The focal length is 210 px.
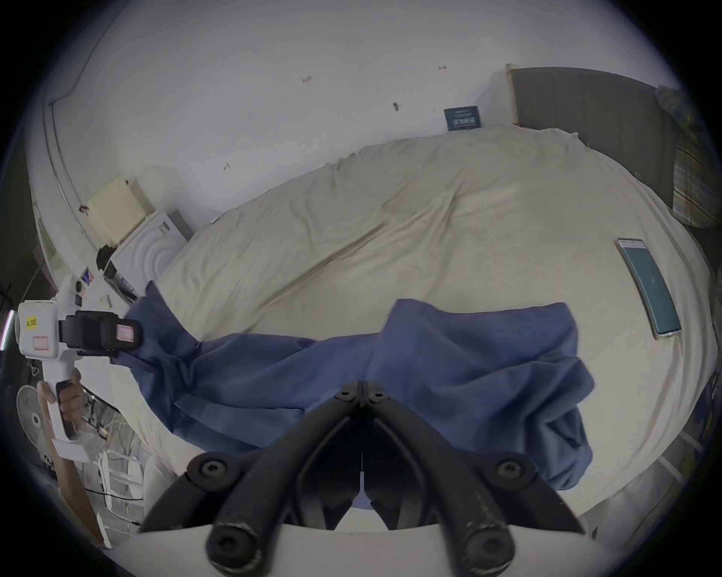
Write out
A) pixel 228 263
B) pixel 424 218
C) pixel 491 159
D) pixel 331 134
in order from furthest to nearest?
pixel 331 134 > pixel 228 263 > pixel 491 159 > pixel 424 218

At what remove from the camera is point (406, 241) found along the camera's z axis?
296 mm

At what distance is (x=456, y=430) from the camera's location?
11.5cm

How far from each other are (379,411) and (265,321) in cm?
26.3

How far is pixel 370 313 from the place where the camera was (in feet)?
0.796

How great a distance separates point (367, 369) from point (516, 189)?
378 millimetres

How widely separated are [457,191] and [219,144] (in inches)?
50.76

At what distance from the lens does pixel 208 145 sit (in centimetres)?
85.2

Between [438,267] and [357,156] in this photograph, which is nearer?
[438,267]

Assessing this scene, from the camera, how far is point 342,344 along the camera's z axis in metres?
0.202

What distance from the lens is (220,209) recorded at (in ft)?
3.838

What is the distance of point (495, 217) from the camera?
0.871ft

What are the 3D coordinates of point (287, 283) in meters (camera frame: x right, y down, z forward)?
(-0.113, -0.008, 0.319)

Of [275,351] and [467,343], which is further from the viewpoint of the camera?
[275,351]

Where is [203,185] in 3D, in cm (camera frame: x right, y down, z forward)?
(-102.5, -67.5, 103.5)

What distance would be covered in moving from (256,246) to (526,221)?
55.2cm

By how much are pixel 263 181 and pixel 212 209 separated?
484mm

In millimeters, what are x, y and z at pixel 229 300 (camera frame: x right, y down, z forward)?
(-255, 23, 363)

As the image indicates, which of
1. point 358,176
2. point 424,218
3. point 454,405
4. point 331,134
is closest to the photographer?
point 454,405

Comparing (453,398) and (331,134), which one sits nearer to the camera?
(453,398)

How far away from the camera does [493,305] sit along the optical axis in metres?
0.193

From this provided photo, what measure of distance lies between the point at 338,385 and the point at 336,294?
0.133 meters

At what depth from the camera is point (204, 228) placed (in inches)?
41.45
